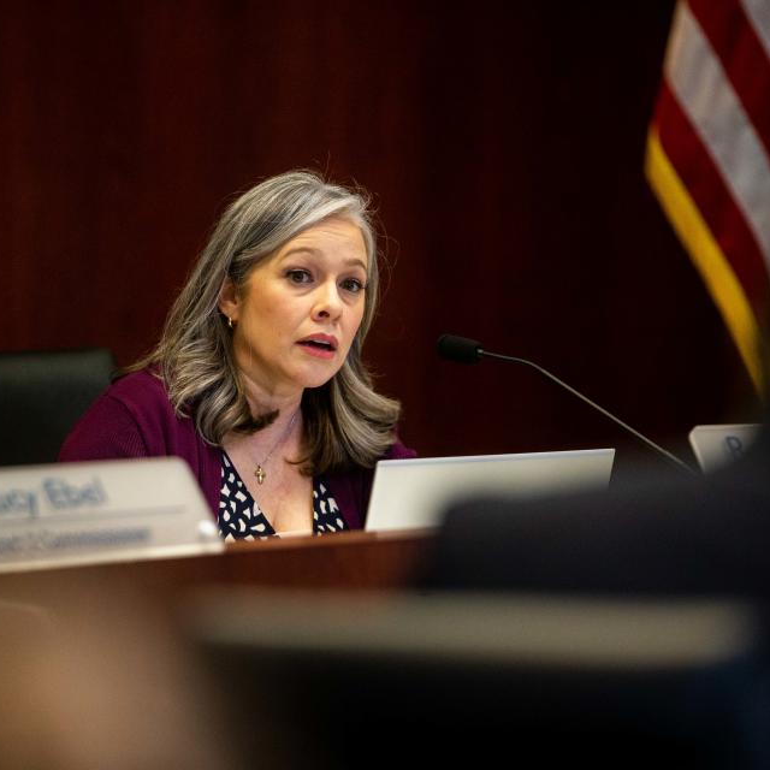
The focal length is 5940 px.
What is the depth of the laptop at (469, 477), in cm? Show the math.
Opposite edges: (368, 497), (609, 480)
Real size ≈ 23.6 cm
Size in pixels = √((609 − 368)² + (497 − 480)²) = 242 px
Distance = focal length × real size / size in pixels = 5940 × 23.6 / 242 = 579.3 cm
